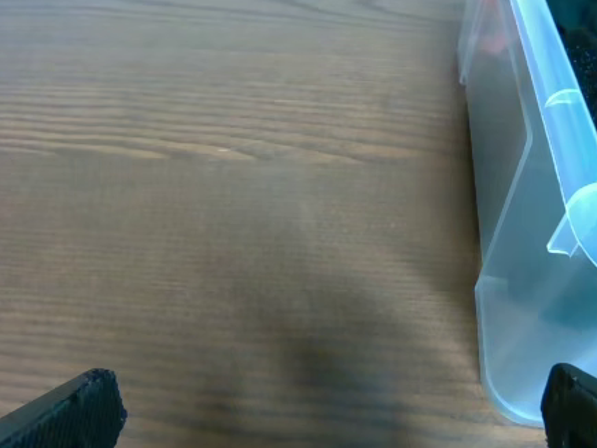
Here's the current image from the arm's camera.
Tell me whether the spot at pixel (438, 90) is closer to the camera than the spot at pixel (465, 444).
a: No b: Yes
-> a
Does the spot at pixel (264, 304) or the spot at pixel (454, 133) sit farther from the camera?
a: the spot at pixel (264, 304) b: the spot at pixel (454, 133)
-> b
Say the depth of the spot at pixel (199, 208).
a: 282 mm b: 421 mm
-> a
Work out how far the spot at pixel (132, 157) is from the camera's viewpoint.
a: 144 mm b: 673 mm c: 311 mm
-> c
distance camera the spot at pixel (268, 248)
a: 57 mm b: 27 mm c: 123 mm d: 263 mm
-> d
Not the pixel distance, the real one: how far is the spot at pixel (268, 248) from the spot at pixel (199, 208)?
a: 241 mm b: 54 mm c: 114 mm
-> b
